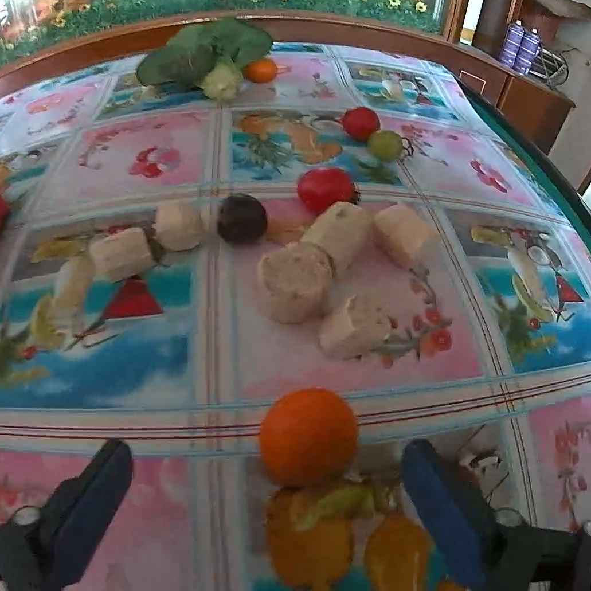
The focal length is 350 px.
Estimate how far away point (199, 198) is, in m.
0.205
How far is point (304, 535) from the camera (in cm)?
11.9
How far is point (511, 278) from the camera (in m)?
0.186
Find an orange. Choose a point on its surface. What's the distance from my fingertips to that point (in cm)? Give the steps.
Where the fingertips would meet: at (265, 435), depth ≈ 13.1 cm
Orange: at (306, 437), depth ≈ 10.9 cm
Ahead = object depth - fingertip depth = 10.9 - 13.1 = -2.2 cm
Right of the fingertips ≈ 1.3 cm
Down from the fingertips ≈ -0.5 cm
Distance = √(ahead² + right² + down²) = √((-2.2)² + 1.3² + (-0.5)²) = 2.6 cm
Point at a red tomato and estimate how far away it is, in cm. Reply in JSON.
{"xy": [324, 191], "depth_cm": 18.1}
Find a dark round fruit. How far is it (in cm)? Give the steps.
Position in the image: (241, 218)
Edges: (216, 220), (267, 220)
Size in the image = 267 - 216 = 51 px
Actual size ≈ 2.6 cm
Depth = focal length · actual size / size in the image = 350 · 2.6 / 51 = 17.8 cm
